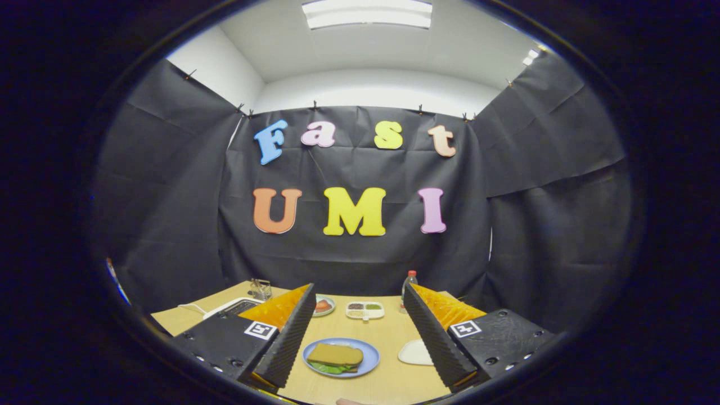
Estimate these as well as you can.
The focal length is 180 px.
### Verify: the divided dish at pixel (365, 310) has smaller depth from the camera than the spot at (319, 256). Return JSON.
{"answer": true}

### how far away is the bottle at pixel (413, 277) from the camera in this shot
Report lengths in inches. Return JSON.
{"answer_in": 25.8}

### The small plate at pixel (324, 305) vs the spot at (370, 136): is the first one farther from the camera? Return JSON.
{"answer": false}

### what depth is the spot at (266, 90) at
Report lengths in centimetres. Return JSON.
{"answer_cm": 128.7}

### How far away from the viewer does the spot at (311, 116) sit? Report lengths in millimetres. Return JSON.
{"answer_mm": 1157}

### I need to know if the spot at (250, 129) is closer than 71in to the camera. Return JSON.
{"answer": true}

